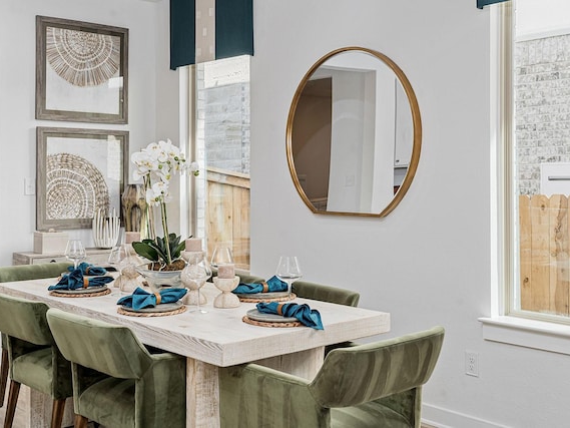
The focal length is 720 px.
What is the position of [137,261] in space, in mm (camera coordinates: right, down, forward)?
(-673, 215, 3282)

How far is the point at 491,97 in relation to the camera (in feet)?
11.2

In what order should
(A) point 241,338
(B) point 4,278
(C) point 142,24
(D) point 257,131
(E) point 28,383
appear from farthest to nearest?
(C) point 142,24 → (D) point 257,131 → (B) point 4,278 → (E) point 28,383 → (A) point 241,338

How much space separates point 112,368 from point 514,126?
214 cm

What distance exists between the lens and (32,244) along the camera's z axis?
16.6 ft

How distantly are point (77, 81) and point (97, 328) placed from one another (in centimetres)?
329

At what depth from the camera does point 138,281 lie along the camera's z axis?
3.34 meters

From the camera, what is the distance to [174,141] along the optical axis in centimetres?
544

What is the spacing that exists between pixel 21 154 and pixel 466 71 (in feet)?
10.3

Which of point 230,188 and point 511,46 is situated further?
point 230,188

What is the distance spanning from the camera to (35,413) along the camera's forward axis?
3.41 m

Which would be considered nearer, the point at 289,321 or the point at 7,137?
the point at 289,321

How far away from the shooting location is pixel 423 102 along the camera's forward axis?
3.71 meters

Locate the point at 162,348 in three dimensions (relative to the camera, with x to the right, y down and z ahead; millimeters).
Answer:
(-430, 472, 2529)

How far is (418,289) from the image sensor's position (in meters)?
3.74

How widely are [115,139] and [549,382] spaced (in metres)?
3.60

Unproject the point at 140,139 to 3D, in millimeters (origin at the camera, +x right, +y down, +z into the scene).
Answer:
(-1132, -582, 5636)

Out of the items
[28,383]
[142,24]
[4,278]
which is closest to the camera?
[28,383]

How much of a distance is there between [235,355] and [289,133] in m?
2.34

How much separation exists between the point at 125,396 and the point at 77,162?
3.00m

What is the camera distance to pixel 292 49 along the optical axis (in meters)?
4.45

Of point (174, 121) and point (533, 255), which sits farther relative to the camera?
point (174, 121)

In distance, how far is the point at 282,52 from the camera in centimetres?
452
